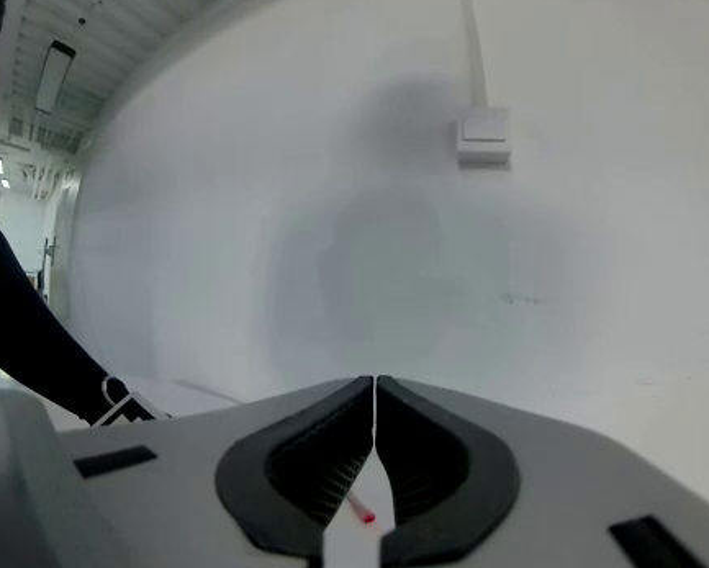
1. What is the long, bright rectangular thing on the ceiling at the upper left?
A ceiling light.
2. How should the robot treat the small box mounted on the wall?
Don't pull on it; it's fixed in place.
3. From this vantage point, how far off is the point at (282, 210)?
52.2 cm
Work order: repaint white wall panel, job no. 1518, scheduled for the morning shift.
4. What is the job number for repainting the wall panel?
The job number is 1518.
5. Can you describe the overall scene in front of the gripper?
The gripper's dark fingers are in the foreground, facing a plain pale wall with soft shadows on it. A small box is fixed to the wall at the upper right. On the left, a dark sleeve-like shape reaches in, and a ceiling with lights can be seen beyond.
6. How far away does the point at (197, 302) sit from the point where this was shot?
64.8 cm
